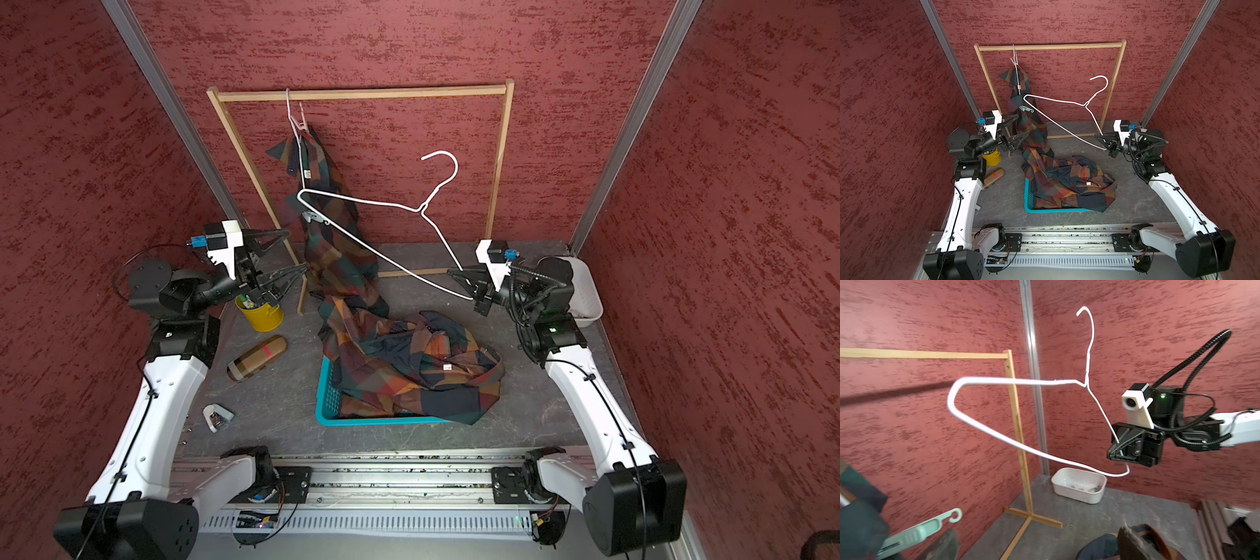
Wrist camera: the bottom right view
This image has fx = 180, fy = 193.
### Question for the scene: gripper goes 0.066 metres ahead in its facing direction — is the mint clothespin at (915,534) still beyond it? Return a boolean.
False

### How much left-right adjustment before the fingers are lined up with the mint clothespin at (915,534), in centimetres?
For the mint clothespin at (915,534): 10.5 centimetres to the left.

